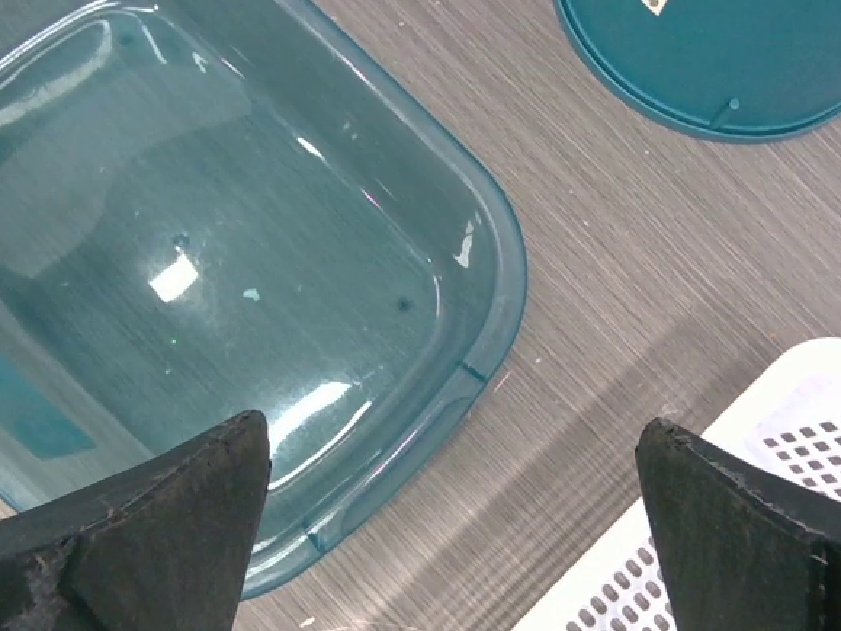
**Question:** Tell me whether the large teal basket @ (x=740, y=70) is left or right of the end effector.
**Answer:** Right

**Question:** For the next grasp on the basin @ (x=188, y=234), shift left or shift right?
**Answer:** Left

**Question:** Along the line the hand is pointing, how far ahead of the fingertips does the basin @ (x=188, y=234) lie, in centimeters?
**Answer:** 20.6 centimeters

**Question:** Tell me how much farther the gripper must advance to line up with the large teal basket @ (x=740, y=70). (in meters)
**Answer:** 0.262 meters

